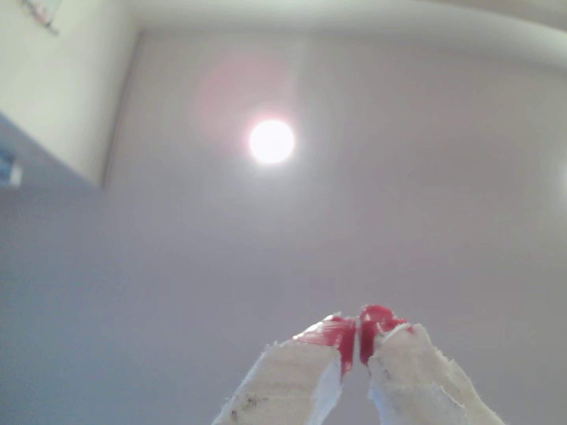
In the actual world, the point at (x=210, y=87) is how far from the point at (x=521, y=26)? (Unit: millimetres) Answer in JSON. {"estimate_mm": 554}
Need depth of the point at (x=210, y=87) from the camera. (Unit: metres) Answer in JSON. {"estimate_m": 0.790}
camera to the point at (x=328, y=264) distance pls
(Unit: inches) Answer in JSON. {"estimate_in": 28.8}
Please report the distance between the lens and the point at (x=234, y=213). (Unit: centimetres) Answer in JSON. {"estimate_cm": 74.9}
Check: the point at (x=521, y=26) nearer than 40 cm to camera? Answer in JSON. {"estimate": false}
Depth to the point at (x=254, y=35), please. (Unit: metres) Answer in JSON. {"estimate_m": 0.807}
